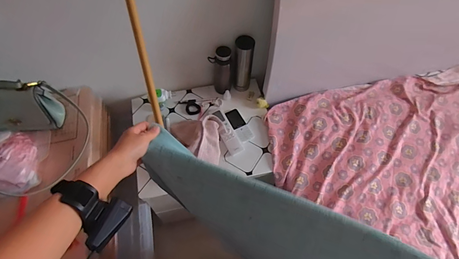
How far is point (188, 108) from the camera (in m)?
1.03
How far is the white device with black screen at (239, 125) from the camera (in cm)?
99.8
